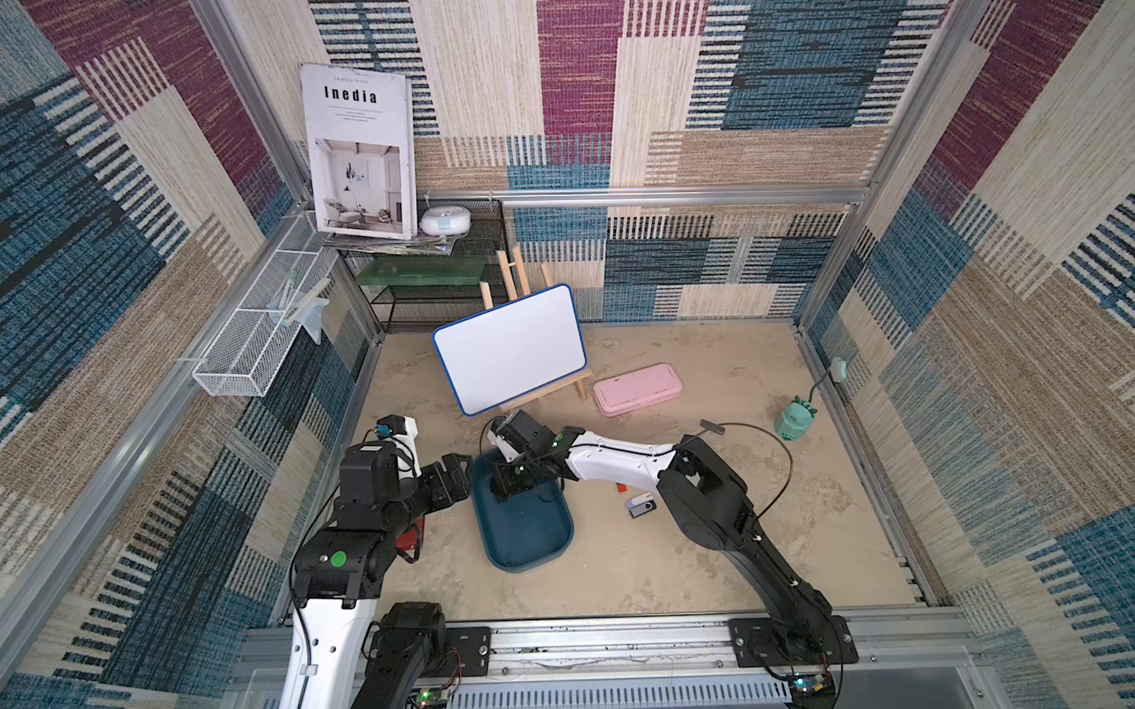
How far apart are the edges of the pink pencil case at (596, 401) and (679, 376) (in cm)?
21.4
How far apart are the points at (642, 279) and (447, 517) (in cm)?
73.7
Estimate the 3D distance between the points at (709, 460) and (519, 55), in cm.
72.8
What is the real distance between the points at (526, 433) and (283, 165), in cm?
71.3
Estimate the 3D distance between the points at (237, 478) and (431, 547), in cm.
35.2
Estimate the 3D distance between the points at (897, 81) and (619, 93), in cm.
50.6
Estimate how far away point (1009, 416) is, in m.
0.682
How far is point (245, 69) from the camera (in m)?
0.752
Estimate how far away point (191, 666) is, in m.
0.660
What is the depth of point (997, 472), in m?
0.705
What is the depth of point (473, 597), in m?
0.807
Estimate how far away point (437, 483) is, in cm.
61.5
